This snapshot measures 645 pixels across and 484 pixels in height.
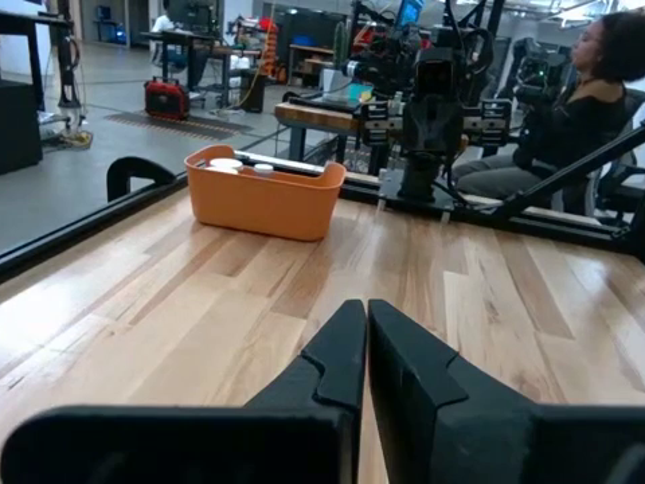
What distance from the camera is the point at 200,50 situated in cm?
502.4

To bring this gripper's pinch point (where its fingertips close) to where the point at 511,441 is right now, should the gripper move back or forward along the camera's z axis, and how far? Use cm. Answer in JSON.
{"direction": "back", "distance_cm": 7.1}

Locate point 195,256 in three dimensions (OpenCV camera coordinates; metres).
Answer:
(-0.141, 0.016, 0.489)

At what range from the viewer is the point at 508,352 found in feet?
1.300

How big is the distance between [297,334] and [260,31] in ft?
17.700

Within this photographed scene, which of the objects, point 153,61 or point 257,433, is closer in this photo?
point 257,433

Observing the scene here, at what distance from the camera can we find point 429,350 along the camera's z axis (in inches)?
2.99

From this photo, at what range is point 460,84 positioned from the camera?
594 mm

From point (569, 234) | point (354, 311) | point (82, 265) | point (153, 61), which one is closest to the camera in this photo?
point (354, 311)

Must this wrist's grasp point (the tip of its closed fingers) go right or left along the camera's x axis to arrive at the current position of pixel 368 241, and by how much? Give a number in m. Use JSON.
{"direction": "right", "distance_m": 0.050}

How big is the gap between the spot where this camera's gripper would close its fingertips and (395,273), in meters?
0.412

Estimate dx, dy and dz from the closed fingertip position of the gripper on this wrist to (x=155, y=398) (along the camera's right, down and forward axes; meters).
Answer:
(-0.126, 0.087, 0.187)

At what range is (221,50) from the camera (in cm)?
503.1

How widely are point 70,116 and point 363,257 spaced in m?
4.145

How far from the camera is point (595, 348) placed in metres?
0.419

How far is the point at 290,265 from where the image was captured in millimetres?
498

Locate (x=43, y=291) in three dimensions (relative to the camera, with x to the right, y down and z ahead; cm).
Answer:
(-24.8, 4.4, 39.0)

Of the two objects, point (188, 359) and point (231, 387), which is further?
point (188, 359)

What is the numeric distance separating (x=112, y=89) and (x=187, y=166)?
5545mm

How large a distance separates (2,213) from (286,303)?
2.617 meters

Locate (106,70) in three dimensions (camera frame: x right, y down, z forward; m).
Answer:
(-2.621, -2.084, 5.335)

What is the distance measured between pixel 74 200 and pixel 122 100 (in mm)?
3024

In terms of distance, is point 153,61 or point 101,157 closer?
point 101,157

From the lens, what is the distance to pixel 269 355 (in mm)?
351

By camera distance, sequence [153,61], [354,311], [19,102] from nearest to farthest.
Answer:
1. [354,311]
2. [19,102]
3. [153,61]

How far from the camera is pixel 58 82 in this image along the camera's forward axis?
3826mm

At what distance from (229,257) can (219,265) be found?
0.072 feet
